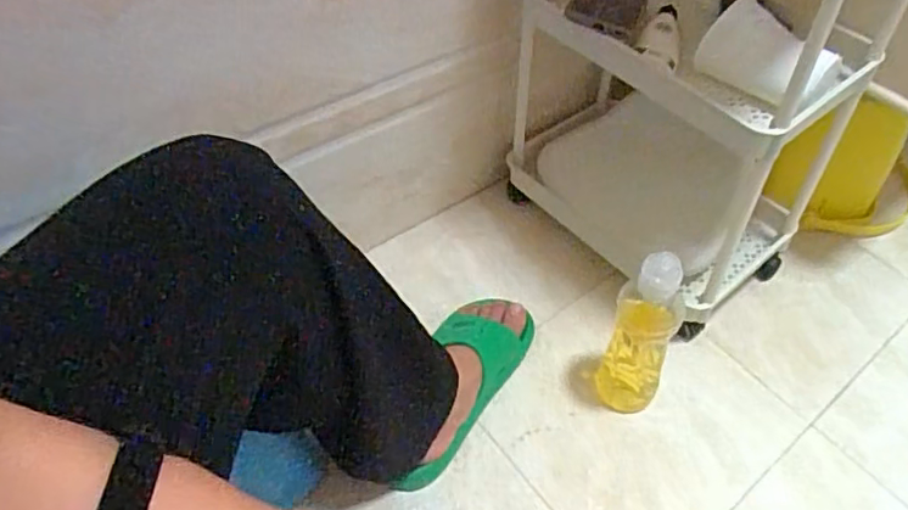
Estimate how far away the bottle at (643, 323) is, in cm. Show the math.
Opposite edges: (667, 251), (615, 412)
Real size ≈ 18.5 cm
Size in pixels = √((667 - 615)² + (412 - 251)²) = 169 px
Focal length ≈ 690 px
Distance = focal length · real size / size in pixels = 690 · 18.5 / 169 = 75.5 cm
